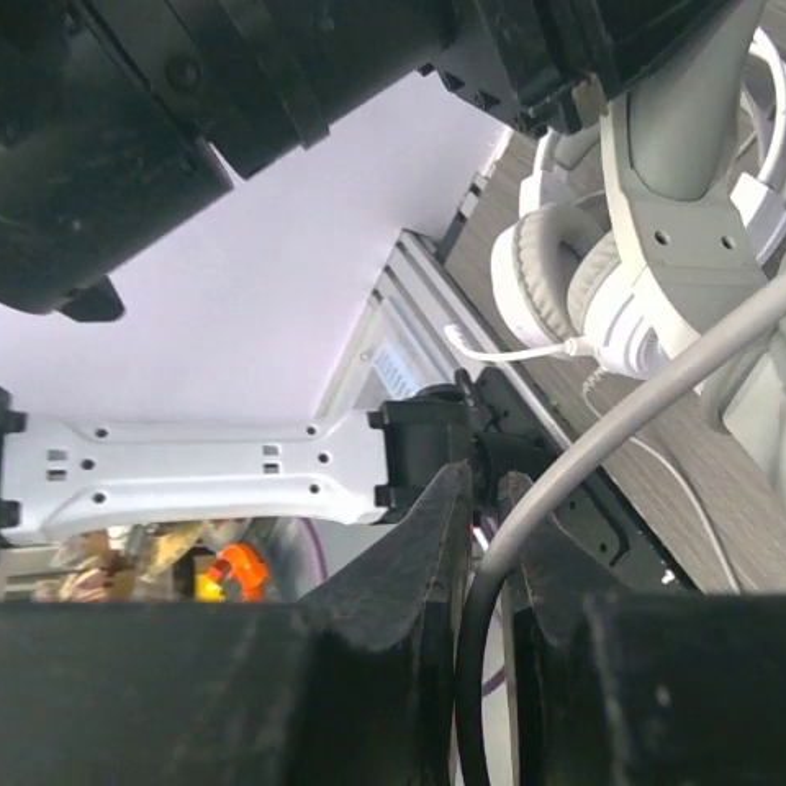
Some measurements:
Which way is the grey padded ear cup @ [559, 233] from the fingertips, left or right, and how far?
The left-right offset of the grey padded ear cup @ [559, 233] with respect to the end effector is 4.3cm right.
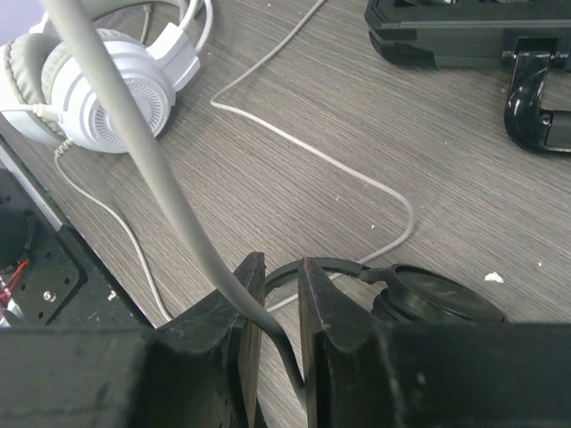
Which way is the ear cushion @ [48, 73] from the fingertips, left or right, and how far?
The left-right offset of the ear cushion @ [48, 73] with respect to the end effector is 17.9cm left.
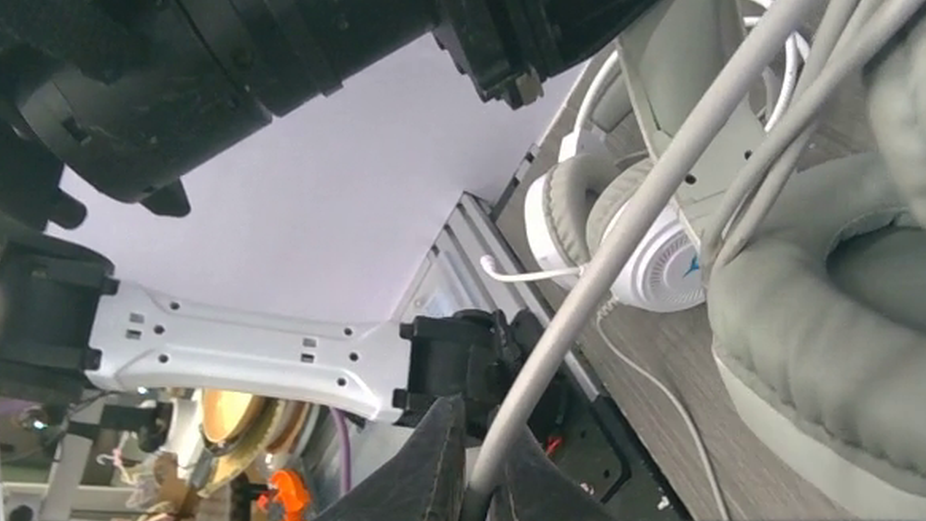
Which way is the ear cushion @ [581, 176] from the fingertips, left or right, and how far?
The left-right offset of the ear cushion @ [581, 176] with respect to the end effector is 6.9cm right.
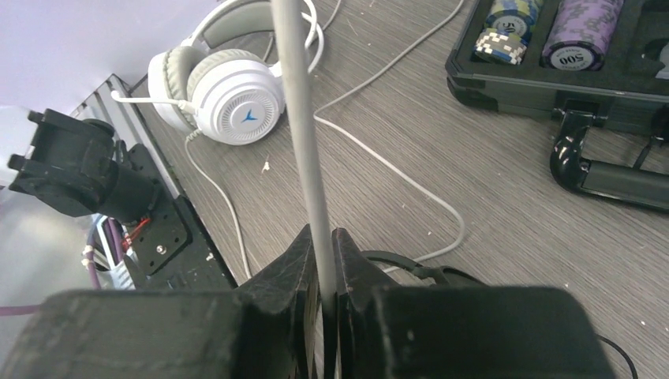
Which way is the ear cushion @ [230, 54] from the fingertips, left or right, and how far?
The left-right offset of the ear cushion @ [230, 54] with respect to the end effector is 9.6cm left.
